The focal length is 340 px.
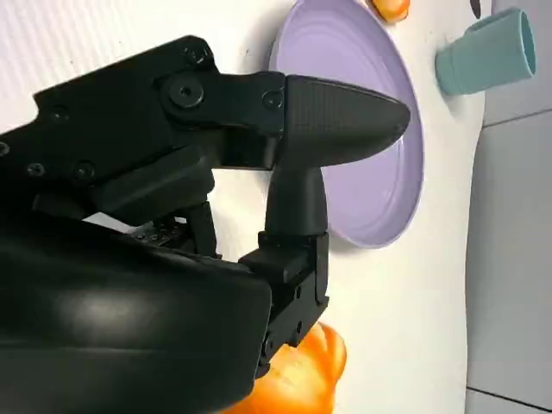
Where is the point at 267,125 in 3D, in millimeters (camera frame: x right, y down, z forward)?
(-2, -17, 72)

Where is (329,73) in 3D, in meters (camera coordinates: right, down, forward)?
(0.044, -0.107, 0.272)

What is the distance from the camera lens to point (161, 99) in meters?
0.07

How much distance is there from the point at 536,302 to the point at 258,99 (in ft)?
1.64

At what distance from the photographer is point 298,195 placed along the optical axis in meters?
0.12

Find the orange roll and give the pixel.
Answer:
[297, 383]

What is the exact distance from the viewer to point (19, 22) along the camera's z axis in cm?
14.5

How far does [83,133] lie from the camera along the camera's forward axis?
6.5 cm

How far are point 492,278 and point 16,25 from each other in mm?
552

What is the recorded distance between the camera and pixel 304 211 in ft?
0.40

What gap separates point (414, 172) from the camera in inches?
13.06

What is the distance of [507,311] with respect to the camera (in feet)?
1.43

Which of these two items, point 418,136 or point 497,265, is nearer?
point 418,136

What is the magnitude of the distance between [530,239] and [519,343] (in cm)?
13.7

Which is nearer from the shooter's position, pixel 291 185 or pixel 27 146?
pixel 27 146

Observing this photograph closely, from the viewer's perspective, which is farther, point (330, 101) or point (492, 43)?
point (492, 43)

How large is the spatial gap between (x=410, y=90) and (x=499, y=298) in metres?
0.31

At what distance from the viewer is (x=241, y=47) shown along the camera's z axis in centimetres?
22.3
